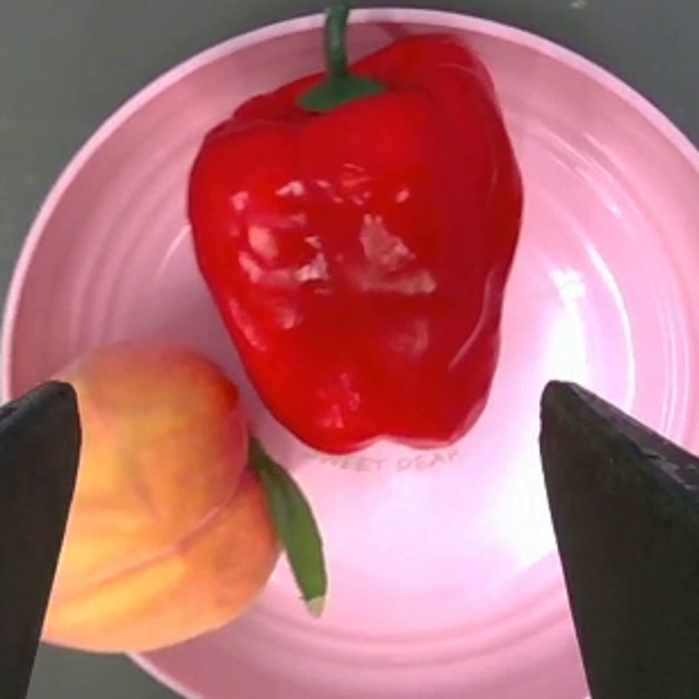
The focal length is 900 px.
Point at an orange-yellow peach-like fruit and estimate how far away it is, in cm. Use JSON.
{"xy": [171, 547], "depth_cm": 18.8}
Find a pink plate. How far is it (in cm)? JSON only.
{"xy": [445, 647], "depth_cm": 25.5}
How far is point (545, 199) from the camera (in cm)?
23.3
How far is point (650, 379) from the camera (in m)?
0.24
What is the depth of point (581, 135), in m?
0.22
